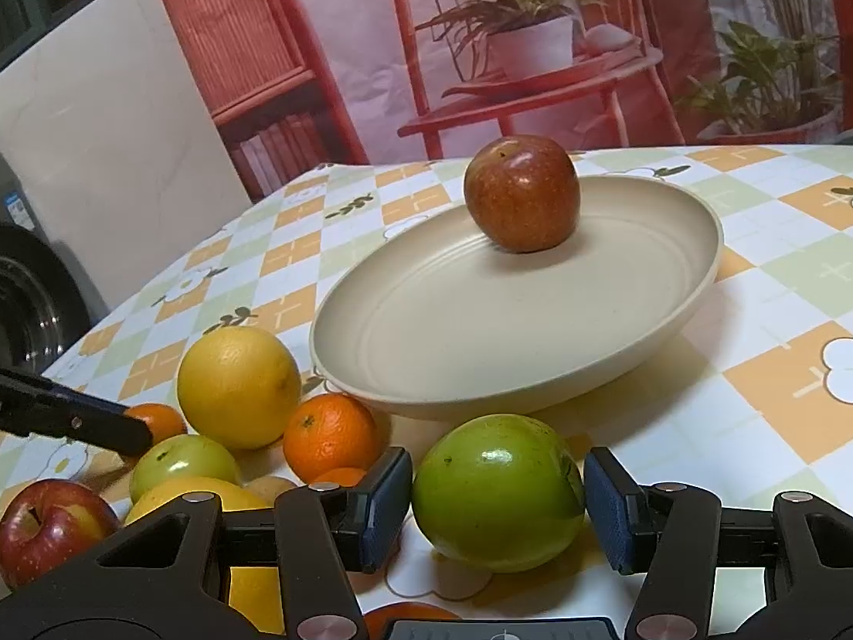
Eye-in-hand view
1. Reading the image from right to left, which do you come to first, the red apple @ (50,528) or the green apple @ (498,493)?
the green apple
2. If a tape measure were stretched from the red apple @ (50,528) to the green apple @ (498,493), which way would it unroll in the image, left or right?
right
